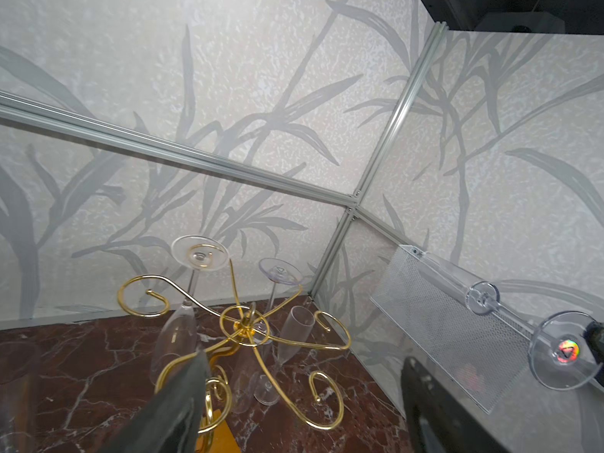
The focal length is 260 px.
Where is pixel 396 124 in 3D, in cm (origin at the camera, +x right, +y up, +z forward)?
(31.6, 31.6, 85.7)

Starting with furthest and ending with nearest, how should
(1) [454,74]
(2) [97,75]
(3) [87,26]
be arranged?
(1) [454,74], (2) [97,75], (3) [87,26]

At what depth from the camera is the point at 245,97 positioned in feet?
1.88

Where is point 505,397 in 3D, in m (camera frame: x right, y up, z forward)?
(0.481, -0.375, 0.608)

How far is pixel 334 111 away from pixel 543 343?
25.56 inches

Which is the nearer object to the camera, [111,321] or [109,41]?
[109,41]

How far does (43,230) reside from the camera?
480mm

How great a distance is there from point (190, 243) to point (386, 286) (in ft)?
1.90

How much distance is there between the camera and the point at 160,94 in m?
0.48

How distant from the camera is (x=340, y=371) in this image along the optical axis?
29.22 inches

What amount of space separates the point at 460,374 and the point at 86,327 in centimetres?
83.2

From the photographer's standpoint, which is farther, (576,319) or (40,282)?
(40,282)

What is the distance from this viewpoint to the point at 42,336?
0.50 metres

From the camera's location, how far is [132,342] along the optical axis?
560 mm

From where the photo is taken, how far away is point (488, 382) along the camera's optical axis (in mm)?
579

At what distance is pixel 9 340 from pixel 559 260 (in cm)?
110.4

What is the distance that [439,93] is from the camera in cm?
78.2

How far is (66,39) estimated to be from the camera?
1.267 ft

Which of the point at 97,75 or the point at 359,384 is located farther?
the point at 359,384

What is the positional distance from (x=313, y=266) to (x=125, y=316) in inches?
24.63

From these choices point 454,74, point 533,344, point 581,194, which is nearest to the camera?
point 533,344

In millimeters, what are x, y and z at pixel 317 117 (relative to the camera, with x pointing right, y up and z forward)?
(44, 279, 705)

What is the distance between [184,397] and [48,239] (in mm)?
608
